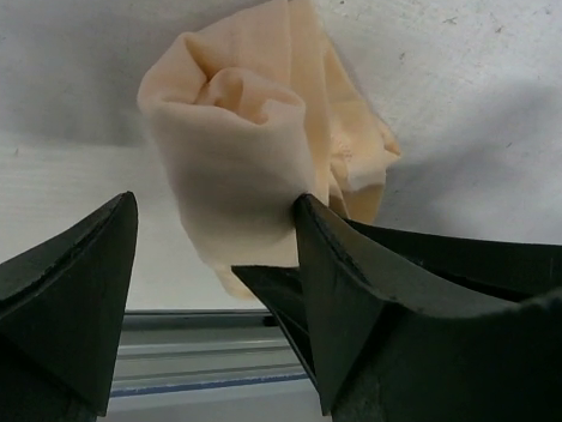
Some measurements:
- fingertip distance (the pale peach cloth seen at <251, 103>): 3.5 cm.
